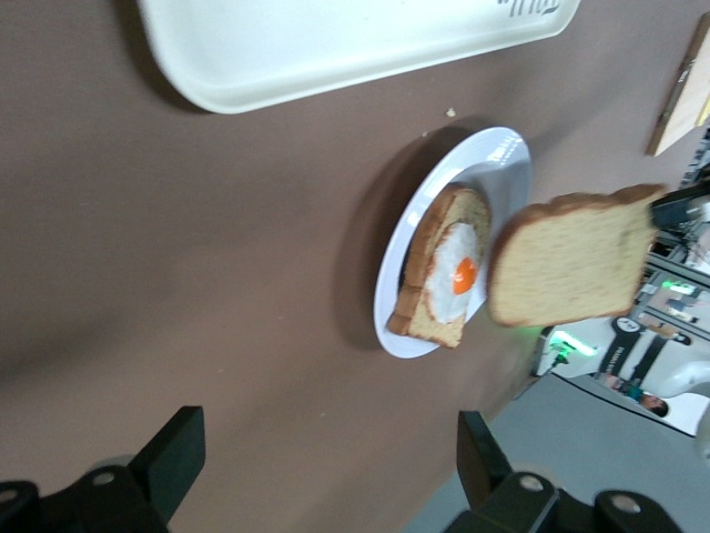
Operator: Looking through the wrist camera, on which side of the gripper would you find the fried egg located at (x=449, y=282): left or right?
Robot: right
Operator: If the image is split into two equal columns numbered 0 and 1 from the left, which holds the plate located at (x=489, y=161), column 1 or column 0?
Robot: column 1
